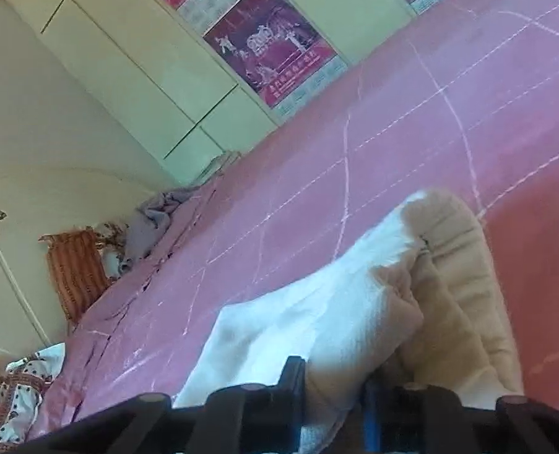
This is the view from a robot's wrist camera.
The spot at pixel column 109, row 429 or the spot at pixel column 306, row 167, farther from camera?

spot at pixel column 306, row 167

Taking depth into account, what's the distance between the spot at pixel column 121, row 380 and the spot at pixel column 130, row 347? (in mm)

93

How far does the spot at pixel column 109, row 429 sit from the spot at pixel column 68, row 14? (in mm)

2468

